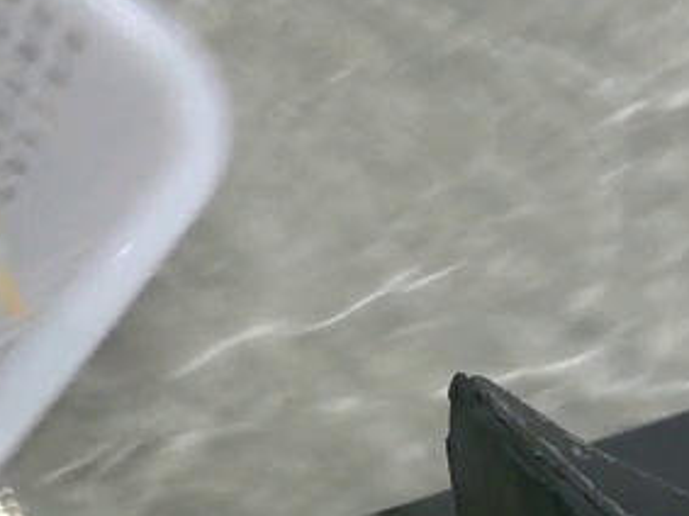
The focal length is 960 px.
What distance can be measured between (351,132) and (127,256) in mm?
191

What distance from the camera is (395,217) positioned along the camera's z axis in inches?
15.11

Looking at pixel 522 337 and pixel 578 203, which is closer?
pixel 522 337

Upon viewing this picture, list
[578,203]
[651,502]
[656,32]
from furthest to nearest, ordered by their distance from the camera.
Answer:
[656,32] → [578,203] → [651,502]

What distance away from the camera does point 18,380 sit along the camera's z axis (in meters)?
0.19

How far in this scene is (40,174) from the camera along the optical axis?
0.27 metres

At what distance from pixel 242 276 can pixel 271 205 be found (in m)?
0.03

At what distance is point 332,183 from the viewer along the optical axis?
1.235ft

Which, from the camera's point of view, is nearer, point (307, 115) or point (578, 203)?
point (307, 115)

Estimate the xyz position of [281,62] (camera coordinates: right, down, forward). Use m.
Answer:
(-0.026, -0.079, 0.387)

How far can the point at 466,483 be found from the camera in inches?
5.57

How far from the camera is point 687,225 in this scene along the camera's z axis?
0.46m

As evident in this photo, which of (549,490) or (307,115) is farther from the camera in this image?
(307,115)

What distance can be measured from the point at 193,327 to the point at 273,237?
0.162 ft

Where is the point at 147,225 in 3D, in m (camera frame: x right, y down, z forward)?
(-0.046, -0.008, 0.218)

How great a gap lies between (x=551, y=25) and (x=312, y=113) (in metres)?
0.14

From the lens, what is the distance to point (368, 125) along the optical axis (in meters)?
0.40

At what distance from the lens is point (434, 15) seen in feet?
1.42

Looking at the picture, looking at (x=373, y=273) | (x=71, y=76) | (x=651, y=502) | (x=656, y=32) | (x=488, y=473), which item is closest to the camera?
(x=651, y=502)

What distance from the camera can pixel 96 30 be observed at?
0.24 metres

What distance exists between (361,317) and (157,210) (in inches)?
5.97

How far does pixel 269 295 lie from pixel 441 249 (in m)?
0.08

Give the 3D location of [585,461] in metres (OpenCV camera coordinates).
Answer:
(0.027, 0.023, 0.108)
